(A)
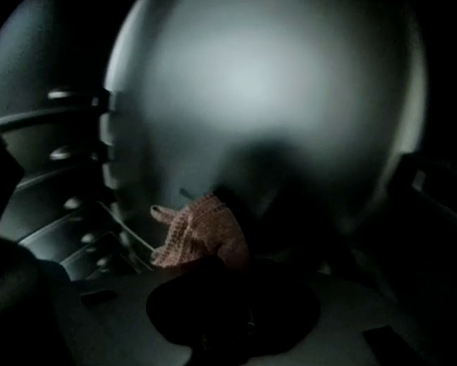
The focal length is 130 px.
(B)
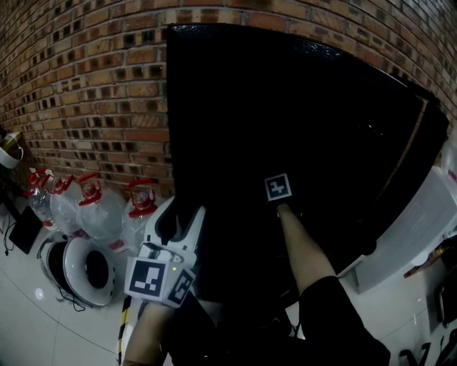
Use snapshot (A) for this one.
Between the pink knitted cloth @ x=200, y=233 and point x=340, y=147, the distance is 11.6 cm.
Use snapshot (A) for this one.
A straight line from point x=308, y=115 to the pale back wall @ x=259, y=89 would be 3.2 cm long.
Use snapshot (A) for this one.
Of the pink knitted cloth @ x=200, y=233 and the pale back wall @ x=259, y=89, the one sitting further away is the pink knitted cloth.
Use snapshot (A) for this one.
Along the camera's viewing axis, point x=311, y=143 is 6.5 cm out.
